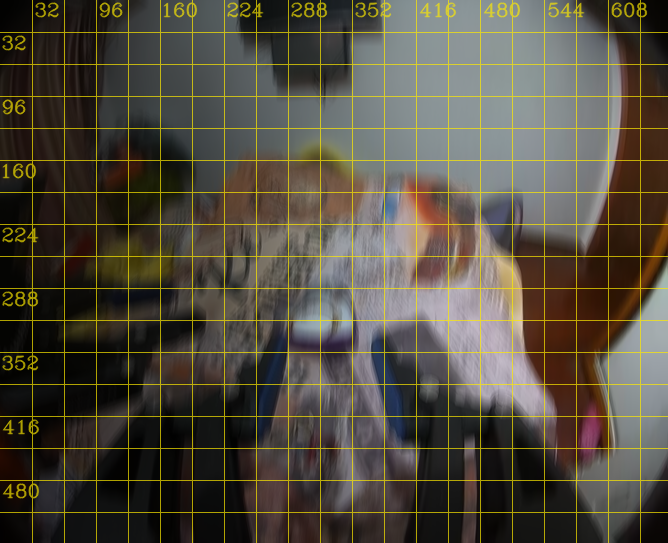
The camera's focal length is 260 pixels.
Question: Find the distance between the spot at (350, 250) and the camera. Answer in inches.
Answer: about 17.0 inches

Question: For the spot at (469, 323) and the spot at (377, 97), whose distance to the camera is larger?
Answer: the spot at (377, 97)

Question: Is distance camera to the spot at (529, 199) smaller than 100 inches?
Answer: yes

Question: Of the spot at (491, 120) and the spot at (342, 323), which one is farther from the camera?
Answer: the spot at (491, 120)

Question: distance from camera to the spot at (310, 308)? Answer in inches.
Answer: about 13.0 inches

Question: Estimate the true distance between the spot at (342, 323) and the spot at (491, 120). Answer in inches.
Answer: about 58.1 inches

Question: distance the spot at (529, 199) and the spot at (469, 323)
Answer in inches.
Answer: about 62.5 inches

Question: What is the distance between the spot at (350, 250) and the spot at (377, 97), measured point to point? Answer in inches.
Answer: about 45.4 inches

